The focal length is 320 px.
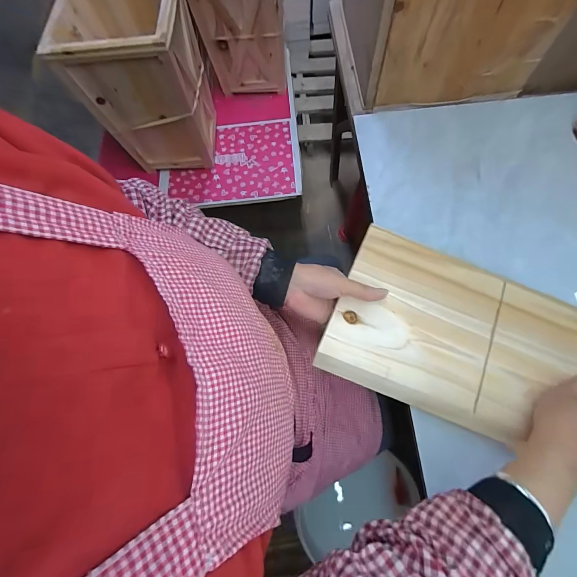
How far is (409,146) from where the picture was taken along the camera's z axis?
55.6 cm

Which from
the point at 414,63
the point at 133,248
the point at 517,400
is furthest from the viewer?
the point at 414,63

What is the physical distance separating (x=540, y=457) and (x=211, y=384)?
0.334 meters

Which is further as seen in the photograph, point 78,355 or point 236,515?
point 236,515

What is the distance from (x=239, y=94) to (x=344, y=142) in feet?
1.767

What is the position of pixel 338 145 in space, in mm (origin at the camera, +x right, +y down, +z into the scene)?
(219, -636, 1356)

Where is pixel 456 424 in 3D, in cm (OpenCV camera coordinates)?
(21.3, 17.1, 41.4)

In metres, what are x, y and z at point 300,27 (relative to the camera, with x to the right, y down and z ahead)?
(0.052, -1.161, 1.324)

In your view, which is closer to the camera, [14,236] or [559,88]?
[14,236]

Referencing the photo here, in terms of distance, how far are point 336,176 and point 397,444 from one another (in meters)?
1.102

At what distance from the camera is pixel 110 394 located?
0.565 ft

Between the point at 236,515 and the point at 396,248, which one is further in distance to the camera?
the point at 396,248

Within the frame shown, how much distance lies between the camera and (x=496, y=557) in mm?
257

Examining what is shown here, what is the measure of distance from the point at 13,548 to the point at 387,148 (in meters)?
0.622

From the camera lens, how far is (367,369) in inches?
16.46

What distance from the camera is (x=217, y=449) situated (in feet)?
0.653

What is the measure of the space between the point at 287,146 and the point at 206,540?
949mm

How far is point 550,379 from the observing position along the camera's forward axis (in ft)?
1.308

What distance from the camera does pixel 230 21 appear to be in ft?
2.561

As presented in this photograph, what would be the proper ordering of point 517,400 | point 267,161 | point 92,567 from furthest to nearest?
point 267,161
point 517,400
point 92,567

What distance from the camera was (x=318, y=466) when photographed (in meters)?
0.535

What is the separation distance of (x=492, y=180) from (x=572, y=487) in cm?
45.2

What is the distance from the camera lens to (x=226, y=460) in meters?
0.203
